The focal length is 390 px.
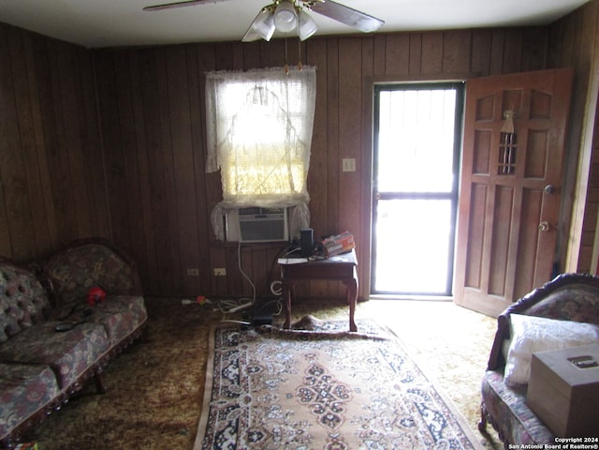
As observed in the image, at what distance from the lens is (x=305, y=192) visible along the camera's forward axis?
136 inches

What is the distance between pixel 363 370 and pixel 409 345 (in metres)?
0.52

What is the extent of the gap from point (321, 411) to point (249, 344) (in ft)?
2.93

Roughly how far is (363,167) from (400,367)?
168cm

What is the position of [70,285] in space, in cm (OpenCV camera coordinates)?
(-165, 44, 283)

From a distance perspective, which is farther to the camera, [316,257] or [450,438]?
[316,257]

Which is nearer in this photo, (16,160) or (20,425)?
(20,425)

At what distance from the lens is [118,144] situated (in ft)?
11.8

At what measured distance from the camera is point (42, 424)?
2113 millimetres

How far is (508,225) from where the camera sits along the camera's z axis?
10.2 ft

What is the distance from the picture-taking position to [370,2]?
2.51m

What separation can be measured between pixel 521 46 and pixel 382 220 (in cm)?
200

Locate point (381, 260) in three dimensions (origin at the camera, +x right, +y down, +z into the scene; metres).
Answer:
(0.89, 0.38, 4.27)

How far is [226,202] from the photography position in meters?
3.51

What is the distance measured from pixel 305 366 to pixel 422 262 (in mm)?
2212

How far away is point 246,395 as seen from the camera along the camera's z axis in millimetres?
2303

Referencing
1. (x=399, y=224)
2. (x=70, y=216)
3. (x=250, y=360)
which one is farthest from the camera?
(x=399, y=224)

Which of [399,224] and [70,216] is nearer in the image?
[70,216]

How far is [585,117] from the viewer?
2652 mm

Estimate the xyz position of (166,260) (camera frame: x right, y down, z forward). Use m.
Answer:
(-1.29, 0.34, 3.78)

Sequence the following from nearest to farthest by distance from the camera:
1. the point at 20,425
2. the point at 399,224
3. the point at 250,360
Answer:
1. the point at 20,425
2. the point at 250,360
3. the point at 399,224

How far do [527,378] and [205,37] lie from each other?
3216 millimetres

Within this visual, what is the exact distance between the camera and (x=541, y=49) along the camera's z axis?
123 inches
